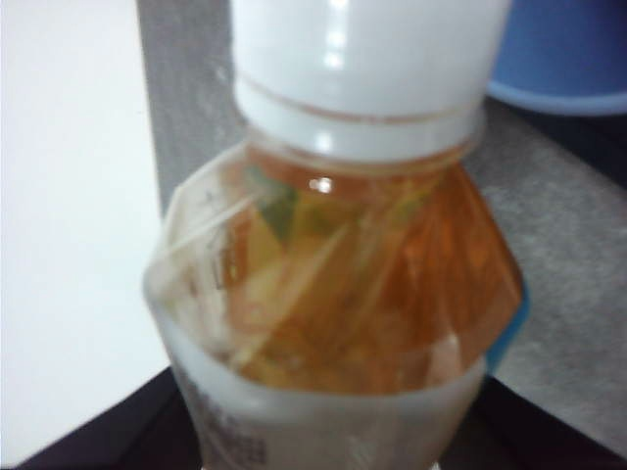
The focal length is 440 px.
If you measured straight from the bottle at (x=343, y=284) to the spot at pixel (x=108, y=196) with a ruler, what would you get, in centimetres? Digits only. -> 54.8
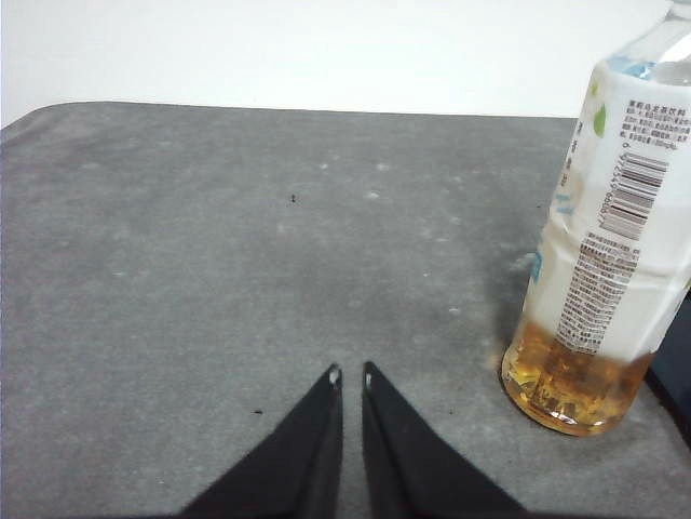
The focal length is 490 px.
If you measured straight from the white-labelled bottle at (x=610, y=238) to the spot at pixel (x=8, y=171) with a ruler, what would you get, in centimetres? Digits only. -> 52.4
